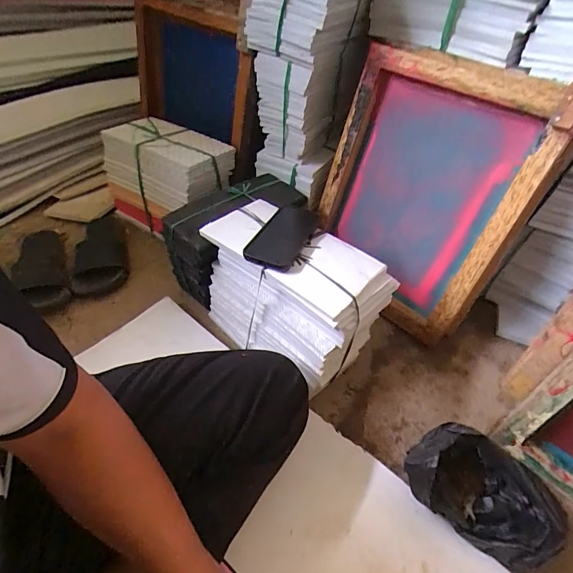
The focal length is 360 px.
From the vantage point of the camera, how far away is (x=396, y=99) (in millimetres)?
625

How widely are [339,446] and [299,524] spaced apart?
120 millimetres

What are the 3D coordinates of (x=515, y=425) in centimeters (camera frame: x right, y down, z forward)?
(35.7, 21.6, 56.8)

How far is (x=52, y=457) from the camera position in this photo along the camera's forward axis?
1.090ft

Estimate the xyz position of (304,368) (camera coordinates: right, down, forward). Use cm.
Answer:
(3.1, 13.8, 61.3)

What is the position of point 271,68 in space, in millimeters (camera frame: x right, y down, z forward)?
(-28, -421, 701)

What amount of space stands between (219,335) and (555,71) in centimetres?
71.4

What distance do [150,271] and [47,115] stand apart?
0.78 meters

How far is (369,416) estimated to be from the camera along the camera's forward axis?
2.099 ft

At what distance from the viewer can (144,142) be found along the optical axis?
809 millimetres

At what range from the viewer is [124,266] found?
0.88m

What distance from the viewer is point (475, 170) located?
0.61 meters

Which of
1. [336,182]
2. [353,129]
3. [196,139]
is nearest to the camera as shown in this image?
[353,129]

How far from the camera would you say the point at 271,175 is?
2.702ft

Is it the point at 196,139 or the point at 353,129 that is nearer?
the point at 353,129

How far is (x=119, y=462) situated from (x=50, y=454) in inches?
2.33

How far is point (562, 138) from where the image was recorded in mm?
500

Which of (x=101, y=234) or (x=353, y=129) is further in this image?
(x=101, y=234)

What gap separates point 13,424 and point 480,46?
0.74 meters

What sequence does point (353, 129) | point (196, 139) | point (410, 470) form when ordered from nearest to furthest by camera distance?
point (410, 470) → point (353, 129) → point (196, 139)

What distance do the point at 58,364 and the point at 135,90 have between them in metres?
0.96

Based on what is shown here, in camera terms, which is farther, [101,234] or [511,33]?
[101,234]

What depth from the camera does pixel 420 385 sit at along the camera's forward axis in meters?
0.68
